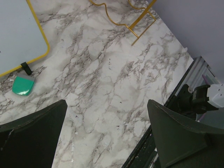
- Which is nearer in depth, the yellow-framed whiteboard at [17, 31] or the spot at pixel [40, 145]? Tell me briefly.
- That's the spot at pixel [40, 145].
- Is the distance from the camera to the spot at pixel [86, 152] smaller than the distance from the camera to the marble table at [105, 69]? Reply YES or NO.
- YES
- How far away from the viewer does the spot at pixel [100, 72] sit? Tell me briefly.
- Roughly 46cm.
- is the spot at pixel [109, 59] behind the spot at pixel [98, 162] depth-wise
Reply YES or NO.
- YES
